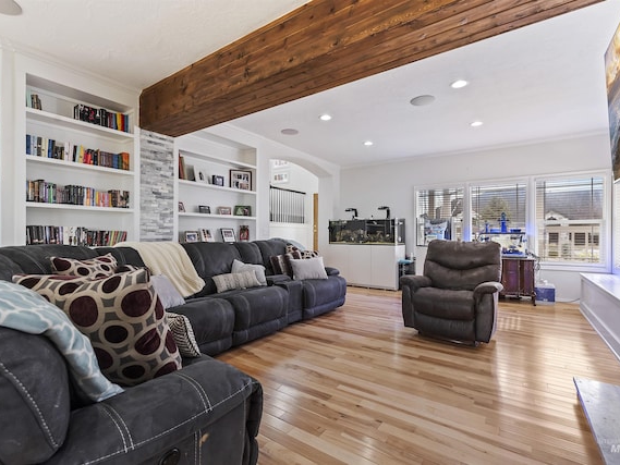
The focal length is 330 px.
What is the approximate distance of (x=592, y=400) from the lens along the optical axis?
1786 mm

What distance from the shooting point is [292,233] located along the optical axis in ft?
27.2

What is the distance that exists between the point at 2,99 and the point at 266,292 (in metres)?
2.81

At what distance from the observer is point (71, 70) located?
3.06 metres

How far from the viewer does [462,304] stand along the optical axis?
288 centimetres

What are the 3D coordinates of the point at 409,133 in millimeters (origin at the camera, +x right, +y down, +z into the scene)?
(1463, -1467, 4862)

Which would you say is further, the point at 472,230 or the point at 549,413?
the point at 472,230

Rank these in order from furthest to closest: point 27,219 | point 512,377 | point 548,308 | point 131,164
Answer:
point 548,308, point 131,164, point 27,219, point 512,377

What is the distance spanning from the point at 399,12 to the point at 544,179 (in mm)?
4609

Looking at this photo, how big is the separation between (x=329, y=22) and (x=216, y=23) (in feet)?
2.90

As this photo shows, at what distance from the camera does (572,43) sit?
2.59 metres

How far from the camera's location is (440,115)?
4.16 m

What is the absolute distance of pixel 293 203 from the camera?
336 inches

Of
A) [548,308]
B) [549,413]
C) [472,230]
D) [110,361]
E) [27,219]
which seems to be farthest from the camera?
[472,230]

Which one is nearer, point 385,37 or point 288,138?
point 385,37

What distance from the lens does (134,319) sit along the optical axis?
39.8 inches

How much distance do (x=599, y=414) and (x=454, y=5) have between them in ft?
7.30

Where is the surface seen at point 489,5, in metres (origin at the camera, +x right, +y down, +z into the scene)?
(0.95, -1.20, 1.75)

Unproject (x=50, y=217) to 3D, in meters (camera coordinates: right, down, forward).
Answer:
(-2.62, -0.15, 3.20)

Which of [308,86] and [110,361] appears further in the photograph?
[308,86]

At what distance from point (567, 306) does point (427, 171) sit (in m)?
3.03

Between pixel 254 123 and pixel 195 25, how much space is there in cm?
214

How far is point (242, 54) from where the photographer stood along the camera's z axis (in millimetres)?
2641
